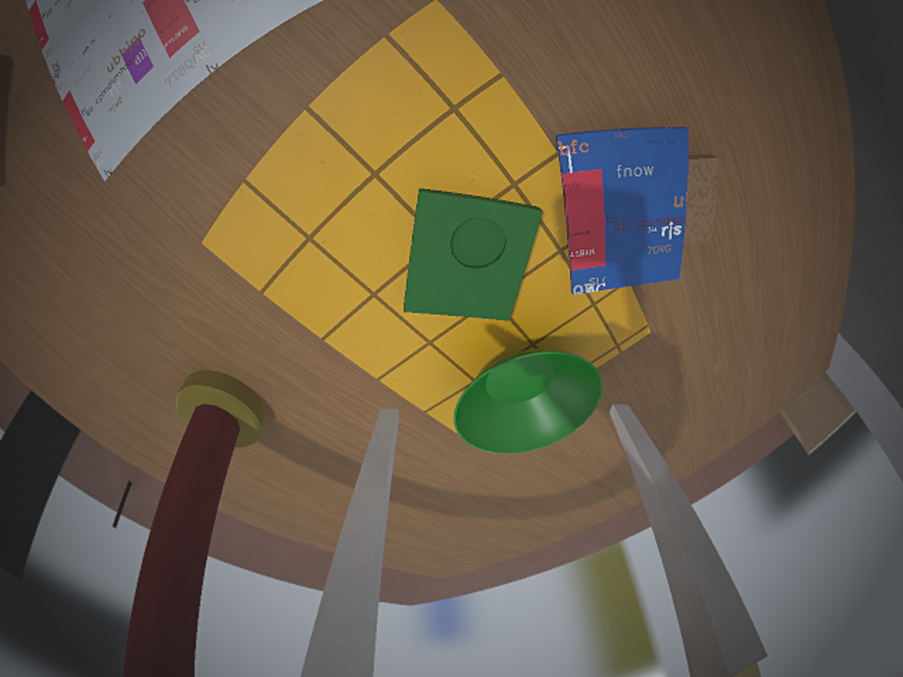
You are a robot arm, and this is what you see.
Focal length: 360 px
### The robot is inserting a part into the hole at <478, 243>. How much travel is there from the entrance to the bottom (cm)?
0.3 cm

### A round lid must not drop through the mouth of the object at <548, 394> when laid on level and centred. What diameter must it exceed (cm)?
11.9 cm

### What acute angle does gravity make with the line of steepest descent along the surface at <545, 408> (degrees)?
44°

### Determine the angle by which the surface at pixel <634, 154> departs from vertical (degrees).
82°

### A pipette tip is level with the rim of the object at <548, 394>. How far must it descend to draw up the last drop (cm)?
3.4 cm

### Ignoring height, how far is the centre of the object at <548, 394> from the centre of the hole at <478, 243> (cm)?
13.5 cm

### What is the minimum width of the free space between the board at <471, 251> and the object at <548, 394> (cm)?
2.3 cm

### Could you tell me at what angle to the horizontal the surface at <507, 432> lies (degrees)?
49°

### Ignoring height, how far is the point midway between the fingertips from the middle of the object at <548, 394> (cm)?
12.3 cm

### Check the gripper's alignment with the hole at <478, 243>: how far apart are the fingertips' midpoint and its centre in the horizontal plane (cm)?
1.6 cm

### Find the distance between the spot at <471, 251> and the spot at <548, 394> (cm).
15.8 cm

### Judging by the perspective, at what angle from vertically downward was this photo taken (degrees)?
39°

